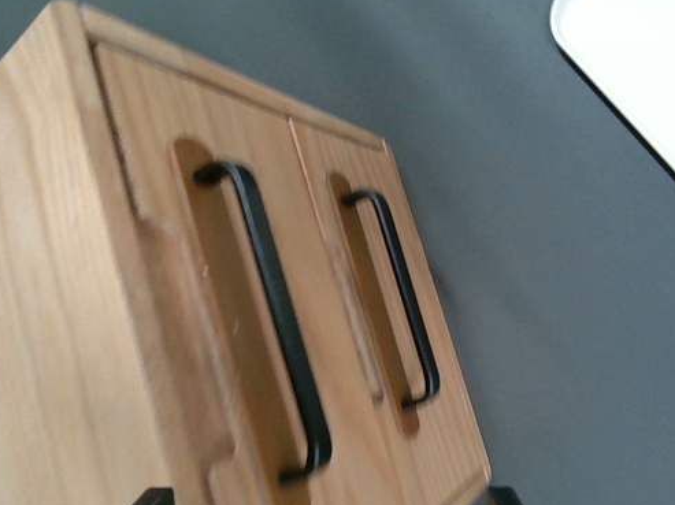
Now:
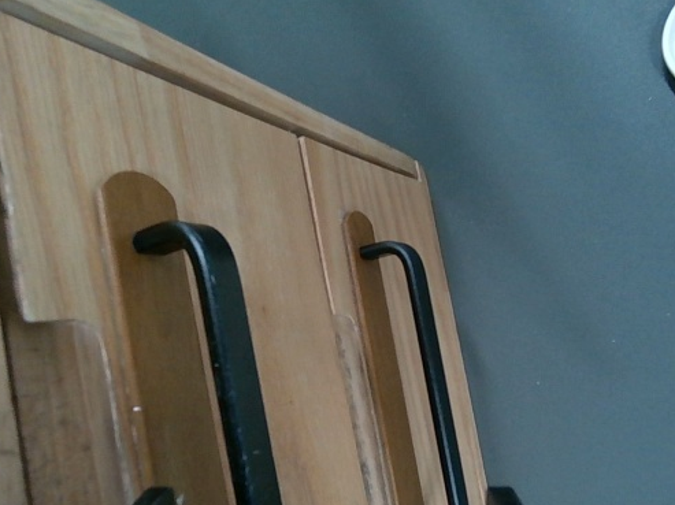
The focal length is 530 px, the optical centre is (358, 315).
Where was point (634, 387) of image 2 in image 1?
[566, 290]
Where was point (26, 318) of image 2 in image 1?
[140, 216]
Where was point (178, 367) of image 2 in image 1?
[226, 253]
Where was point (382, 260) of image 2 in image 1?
[359, 207]
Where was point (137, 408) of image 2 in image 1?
[205, 273]
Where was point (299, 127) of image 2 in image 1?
[287, 114]
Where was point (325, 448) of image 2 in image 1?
[327, 327]
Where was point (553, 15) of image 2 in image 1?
[473, 14]
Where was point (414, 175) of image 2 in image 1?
[381, 149]
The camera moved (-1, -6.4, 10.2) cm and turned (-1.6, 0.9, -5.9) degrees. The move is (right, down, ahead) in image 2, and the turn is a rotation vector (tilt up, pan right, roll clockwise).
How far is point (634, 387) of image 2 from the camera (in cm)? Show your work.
Match in image 1: (566, 290)
Lens distortion: small
Without the rotation = (566, 290) rotated by (1.6, -0.9, 5.9) degrees = (559, 296)
Shift in y = 296 - 387 = -91 px
Pixels from centre = 296 - 315 = -19 px
Depth = (focal length · move down - pixels from centre · move ahead) / shift = (530 · (-6.4) - (-19) · 10.2) / (-91) = (-3392 - (-193.8)) / (-91) = -3198.2 / (-91) = 35.1 cm
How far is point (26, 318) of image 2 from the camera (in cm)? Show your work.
Match in image 1: (140, 216)
Lens distortion: small
Without the rotation = (140, 216) rotated by (1.6, -0.9, 5.9) degrees = (141, 177)
Shift in y = 177 - 318 = -141 px
Pixels from centre = 177 - 315 = -138 px
Depth = (focal length · move down - pixels from centre · move ahead) / shift = (530 · (-6.4) - (-138) · 10.2) / (-141) = (-3392 - (-1407.6)) / (-141) = -1984.4 / (-141) = 14.1 cm
